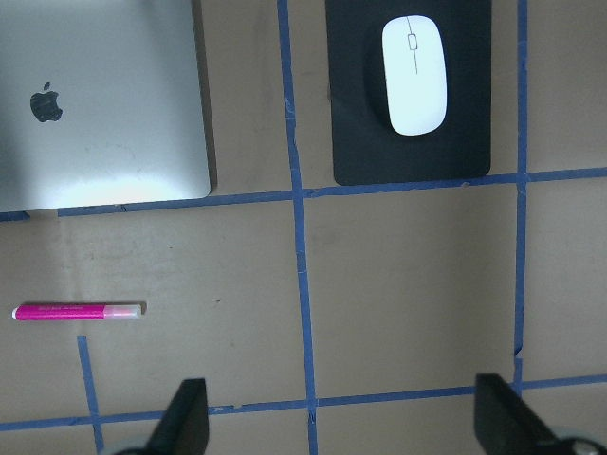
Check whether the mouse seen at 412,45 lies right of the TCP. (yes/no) Yes.
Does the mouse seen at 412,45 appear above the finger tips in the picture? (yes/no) Yes.
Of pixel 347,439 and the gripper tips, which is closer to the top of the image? The gripper tips.
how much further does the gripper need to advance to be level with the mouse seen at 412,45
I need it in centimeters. 28.5
